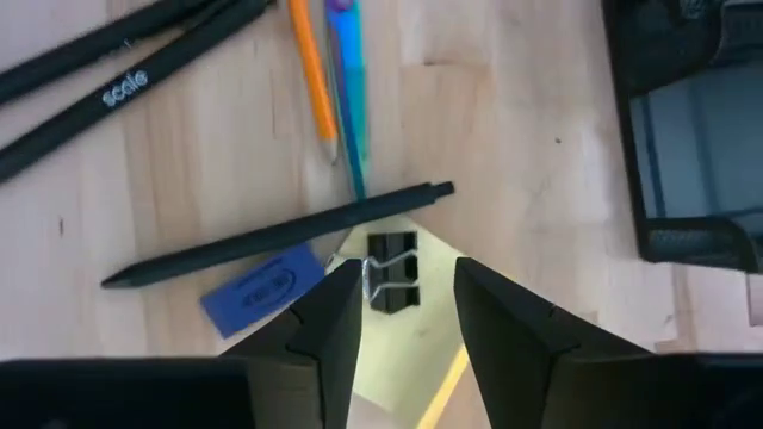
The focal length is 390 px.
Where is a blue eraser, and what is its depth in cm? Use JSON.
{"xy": [250, 297], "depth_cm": 15.6}
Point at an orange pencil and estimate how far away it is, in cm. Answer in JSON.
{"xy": [308, 53], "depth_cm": 16.1}
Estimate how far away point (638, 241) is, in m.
0.192
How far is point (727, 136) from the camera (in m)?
0.196
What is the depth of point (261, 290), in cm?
15.7
